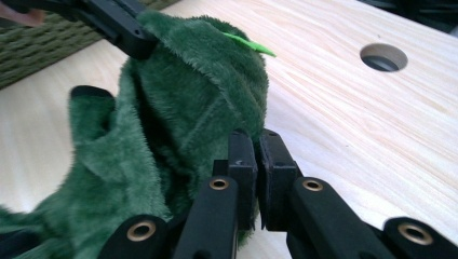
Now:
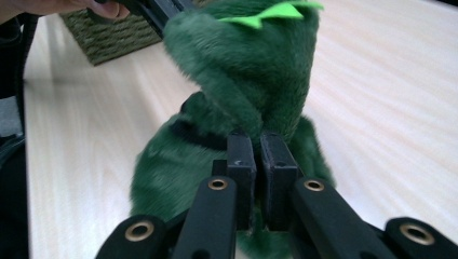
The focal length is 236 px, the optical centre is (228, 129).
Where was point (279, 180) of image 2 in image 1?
on the gripper
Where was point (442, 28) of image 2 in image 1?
[343, 29]
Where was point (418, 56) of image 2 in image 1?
[315, 68]
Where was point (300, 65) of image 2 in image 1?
moved
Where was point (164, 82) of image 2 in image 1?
[32, 133]
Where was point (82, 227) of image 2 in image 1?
out of view
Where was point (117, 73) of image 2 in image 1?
out of view
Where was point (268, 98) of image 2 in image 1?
moved
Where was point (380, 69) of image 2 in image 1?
[274, 90]
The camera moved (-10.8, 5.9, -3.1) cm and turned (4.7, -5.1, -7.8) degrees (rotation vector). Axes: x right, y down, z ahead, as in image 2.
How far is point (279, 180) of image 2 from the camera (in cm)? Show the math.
In image 1: it moves with the camera, so can't triangulate
Depth by eye ≈ 7.1 cm
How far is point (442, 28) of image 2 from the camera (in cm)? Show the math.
In image 1: (343, 29)
Lens distortion: small
Without the rotation = (343, 29) rotated by (-4.7, 5.1, 7.8) degrees = (378, 65)
Disparity in x = 378 − 442 = -64 px
Pixels from centre = 378 − 228 = 150 px
Depth = (focal length × move right − pixels from centre × move ahead) ÷ disparity = (236 × (-10.8) − 150 × (-3.1)) ÷ (-64) = (-2548.8 − (-465)) ÷ (-64) = -2083.8 ÷ (-64) = 32.6 cm
